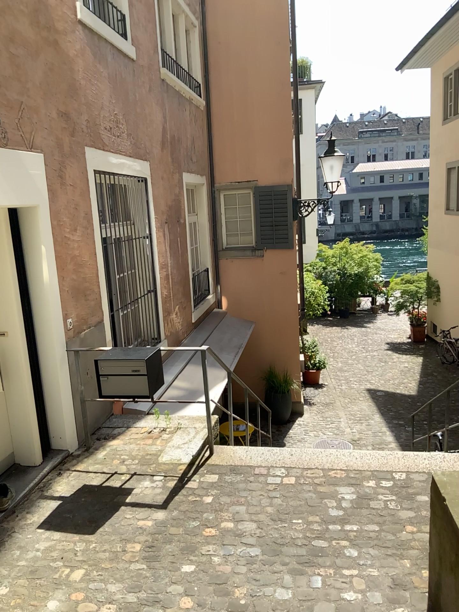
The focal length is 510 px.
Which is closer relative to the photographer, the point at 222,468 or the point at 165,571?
the point at 165,571

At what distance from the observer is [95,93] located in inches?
188

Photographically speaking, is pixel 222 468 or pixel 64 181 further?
pixel 64 181

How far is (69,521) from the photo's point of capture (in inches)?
130

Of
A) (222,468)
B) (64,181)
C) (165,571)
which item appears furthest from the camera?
(64,181)

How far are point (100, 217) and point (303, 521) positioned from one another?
328cm

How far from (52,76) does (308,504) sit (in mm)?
3777

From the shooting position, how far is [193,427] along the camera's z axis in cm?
458

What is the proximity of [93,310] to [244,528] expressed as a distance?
254 centimetres

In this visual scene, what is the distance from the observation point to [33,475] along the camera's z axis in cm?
378

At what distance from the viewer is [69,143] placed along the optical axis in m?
4.32

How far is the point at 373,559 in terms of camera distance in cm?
279

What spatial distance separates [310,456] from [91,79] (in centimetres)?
385

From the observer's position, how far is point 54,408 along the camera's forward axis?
4223 millimetres

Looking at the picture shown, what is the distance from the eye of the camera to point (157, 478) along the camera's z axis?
12.3ft

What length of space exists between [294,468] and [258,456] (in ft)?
1.17

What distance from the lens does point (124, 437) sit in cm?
446

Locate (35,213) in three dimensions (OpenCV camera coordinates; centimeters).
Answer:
(-142, -67, 370)

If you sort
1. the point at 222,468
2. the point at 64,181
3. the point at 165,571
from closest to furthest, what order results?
1. the point at 165,571
2. the point at 222,468
3. the point at 64,181

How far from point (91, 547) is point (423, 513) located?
80.6 inches

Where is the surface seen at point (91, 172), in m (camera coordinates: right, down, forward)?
(-1.29, -1.22, 4.72)

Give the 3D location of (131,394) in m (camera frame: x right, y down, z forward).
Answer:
(-0.75, 0.68, 3.84)
